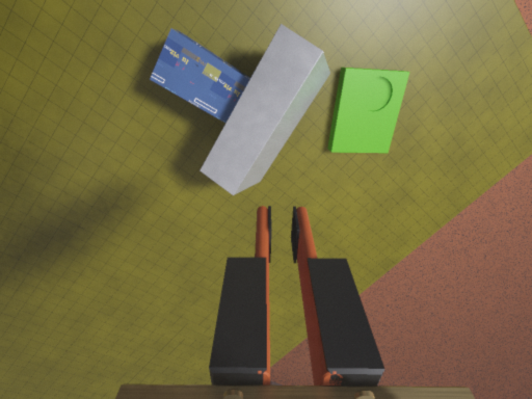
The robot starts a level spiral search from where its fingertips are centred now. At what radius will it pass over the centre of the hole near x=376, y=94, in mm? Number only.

165

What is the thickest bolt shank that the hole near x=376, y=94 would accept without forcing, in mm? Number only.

41

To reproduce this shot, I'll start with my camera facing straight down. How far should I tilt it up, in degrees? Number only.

29

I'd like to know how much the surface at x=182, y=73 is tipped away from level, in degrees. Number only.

0

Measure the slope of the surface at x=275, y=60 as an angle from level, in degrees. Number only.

29

